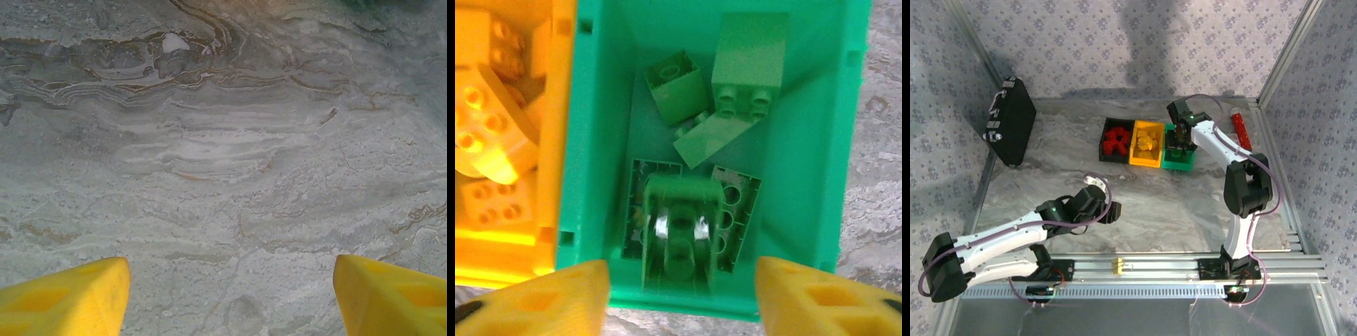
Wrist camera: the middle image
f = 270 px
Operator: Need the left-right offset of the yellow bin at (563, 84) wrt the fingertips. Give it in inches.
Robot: Left by 2.0 inches.
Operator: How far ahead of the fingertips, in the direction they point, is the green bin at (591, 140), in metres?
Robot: About 0.044 metres.
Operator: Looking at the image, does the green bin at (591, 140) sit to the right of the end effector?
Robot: No.
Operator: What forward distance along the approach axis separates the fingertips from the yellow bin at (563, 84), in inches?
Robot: About 2.0 inches.
